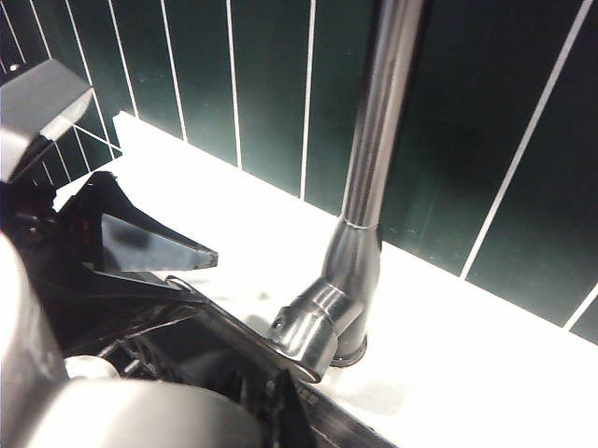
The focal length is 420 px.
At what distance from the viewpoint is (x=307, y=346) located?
10.00 inches

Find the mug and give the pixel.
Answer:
(121, 411)

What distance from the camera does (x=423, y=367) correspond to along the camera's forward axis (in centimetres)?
34.3

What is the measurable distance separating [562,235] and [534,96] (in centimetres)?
9.3

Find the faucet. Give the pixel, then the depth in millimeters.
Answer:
[374, 168], 218 millimeters

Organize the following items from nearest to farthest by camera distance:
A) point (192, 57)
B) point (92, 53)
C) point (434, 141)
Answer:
point (434, 141) < point (192, 57) < point (92, 53)

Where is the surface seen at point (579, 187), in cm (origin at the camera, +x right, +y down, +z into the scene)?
(16.0, -2.1, 24.8)

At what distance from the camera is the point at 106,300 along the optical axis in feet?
0.698

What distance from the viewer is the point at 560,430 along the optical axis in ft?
1.013

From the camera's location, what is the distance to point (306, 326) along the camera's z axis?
0.260 m

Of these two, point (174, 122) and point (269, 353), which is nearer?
point (269, 353)

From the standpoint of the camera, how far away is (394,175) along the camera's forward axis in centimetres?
32.0

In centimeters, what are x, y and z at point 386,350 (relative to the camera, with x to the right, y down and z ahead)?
(6.8, 10.6, 35.3)

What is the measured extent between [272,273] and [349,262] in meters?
0.155

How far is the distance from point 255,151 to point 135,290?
0.710 ft

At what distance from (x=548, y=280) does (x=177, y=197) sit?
370 mm

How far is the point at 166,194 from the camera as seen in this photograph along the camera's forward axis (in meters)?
0.483

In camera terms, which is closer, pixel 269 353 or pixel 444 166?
pixel 269 353

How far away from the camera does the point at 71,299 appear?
0.203m
